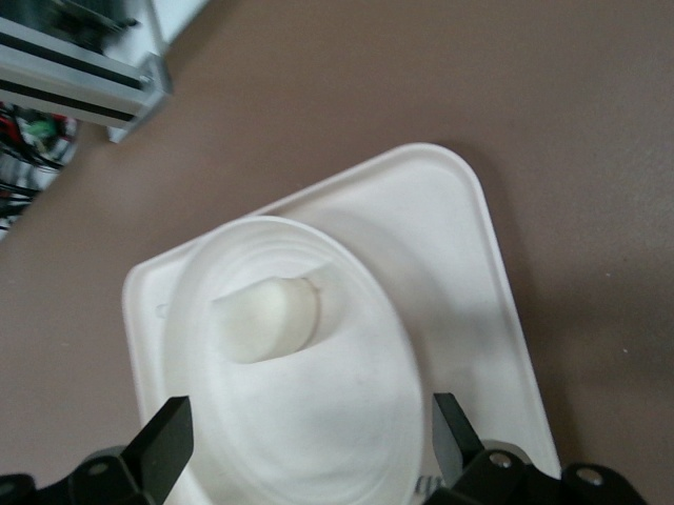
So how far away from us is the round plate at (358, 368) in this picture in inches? About 9.3 inches.
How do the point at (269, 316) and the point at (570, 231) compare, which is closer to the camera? The point at (570, 231).
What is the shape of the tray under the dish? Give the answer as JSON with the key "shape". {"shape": "rectangle with rounded corners"}
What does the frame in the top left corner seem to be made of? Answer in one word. Metal
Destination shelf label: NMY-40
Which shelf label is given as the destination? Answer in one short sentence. The destination shelf label is NMY-40.
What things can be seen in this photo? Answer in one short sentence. There is a small pale object on a round white dish, a white tray, a brown surface, black gripper fingers, a metal frame and some wires.
